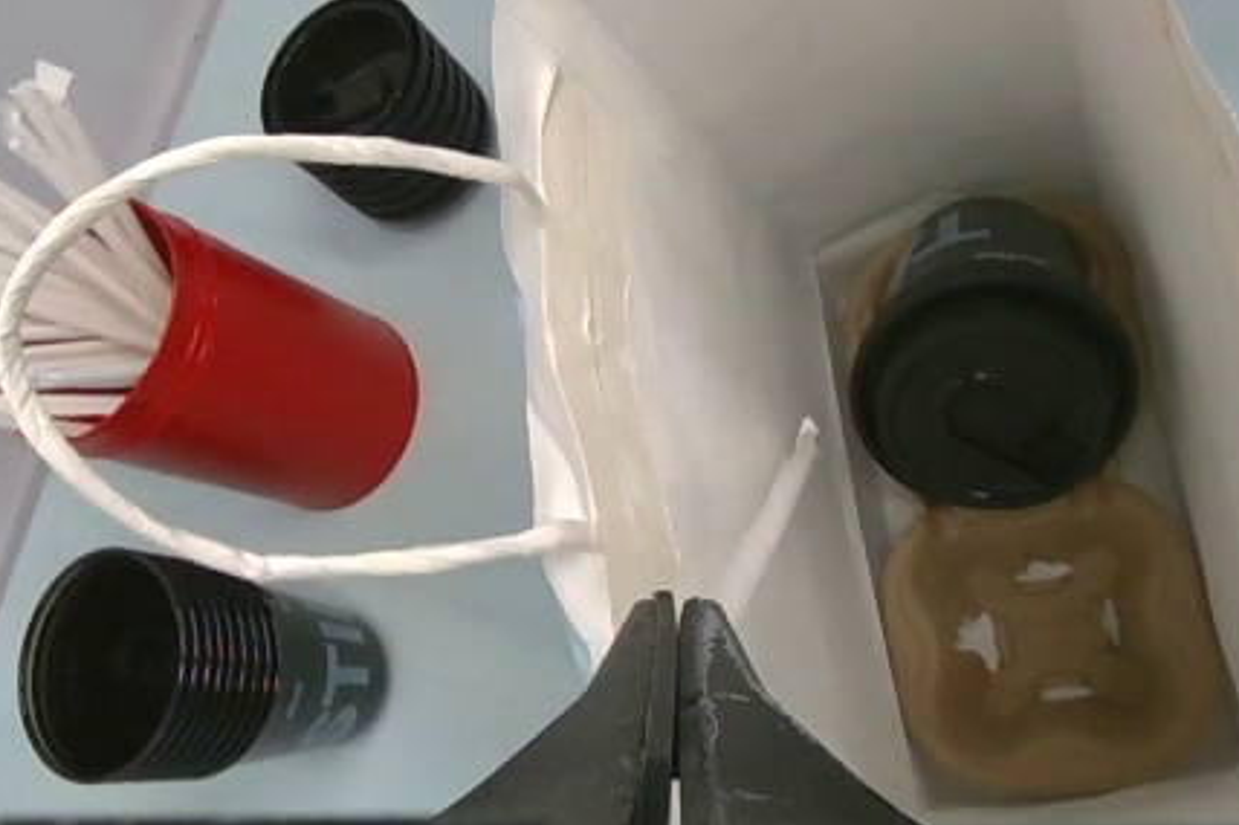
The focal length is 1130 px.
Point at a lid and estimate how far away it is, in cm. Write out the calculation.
Position in the image: (991, 389)
Opposite edges: (852, 396), (1136, 396)
Apparent size = 1136 - 852 = 284 px
Physical size ≈ 8.7 cm
Distance = focal length · physical size / apparent size = 1130 · 8.7 / 284 = 34.6 cm
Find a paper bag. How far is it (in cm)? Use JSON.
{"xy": [826, 13], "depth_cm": 30.1}
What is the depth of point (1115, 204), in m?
0.38
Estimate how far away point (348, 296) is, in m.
0.59
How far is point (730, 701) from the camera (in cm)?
10.4
